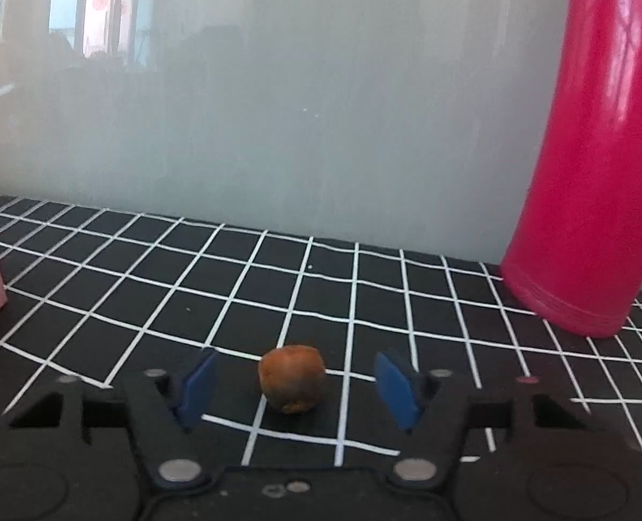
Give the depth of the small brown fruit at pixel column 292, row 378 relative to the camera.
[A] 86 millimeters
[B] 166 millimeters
B
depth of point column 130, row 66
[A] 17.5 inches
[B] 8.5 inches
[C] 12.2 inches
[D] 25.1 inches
C
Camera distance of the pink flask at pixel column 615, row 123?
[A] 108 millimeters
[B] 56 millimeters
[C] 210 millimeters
C
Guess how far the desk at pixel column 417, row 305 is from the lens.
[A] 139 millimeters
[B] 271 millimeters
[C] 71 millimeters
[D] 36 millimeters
B
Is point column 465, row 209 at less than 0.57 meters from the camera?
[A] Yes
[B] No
A
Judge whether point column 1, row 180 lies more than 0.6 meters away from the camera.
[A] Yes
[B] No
B
